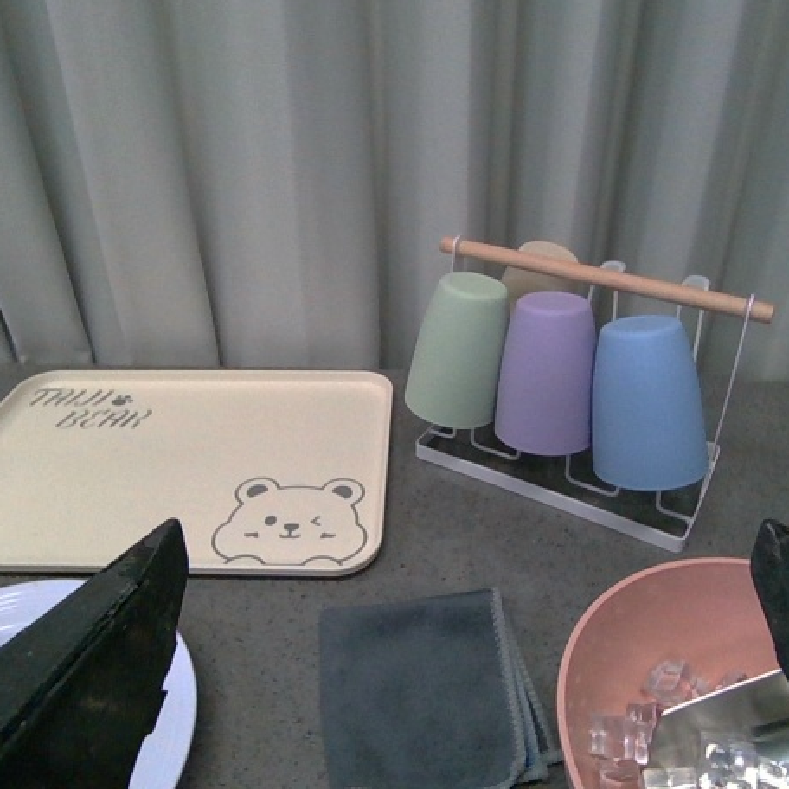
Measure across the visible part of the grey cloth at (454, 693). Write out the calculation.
Real size ≈ 12.1 cm
Edge pixels: (321, 710), (529, 684)
Apparent size = sqrt((529 - 321)^2 + (710 - 684)^2) = 210 px
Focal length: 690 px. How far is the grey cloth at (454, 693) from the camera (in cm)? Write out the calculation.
Depth = focal length * real size / apparent size = 690 * 12.1 / 210 = 39.8 cm
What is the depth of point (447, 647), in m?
0.424
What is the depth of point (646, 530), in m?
0.516
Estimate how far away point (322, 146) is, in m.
0.626
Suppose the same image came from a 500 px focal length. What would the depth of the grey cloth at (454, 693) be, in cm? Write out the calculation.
Depth = focal length * real size / apparent size = 500 * 12.1 / 210 = 28.8 cm
